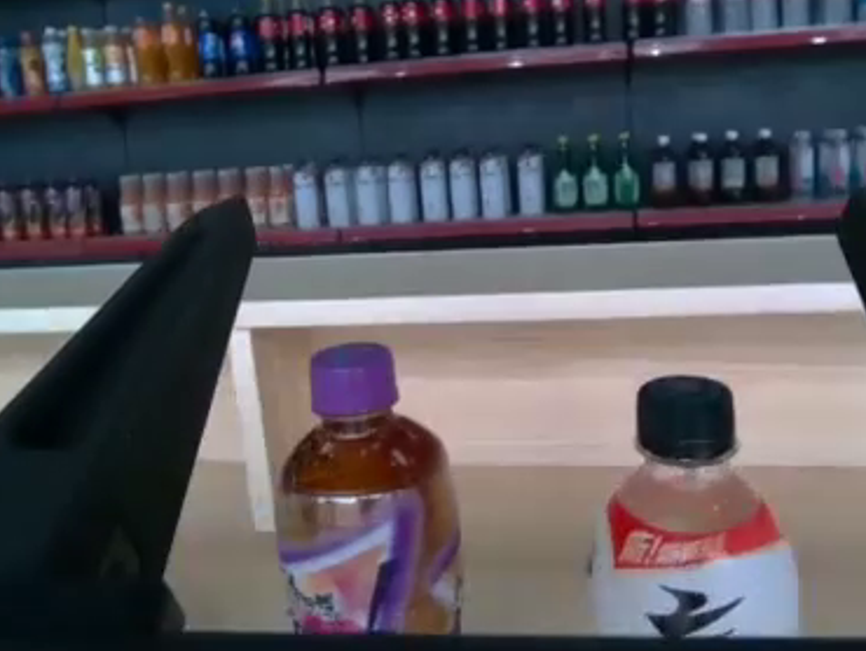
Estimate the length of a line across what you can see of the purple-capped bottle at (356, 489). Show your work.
Physical size ≈ 5.3 cm
Opposite edges: (276, 494), (452, 485)
Size in pixels = √((452 − 276)² + (494 − 485)²) = 176 px
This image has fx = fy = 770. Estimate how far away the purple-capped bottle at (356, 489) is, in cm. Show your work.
Distance = focal length × physical size / size in pixels = 770 × 5.3 / 176 = 23.2 cm
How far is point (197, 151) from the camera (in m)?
2.291
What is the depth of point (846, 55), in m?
1.934
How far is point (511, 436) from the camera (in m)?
0.603
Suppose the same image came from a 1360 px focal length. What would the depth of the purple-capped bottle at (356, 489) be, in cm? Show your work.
Distance = focal length × physical size / size in pixels = 1360 × 5.3 / 176 = 41.0 cm
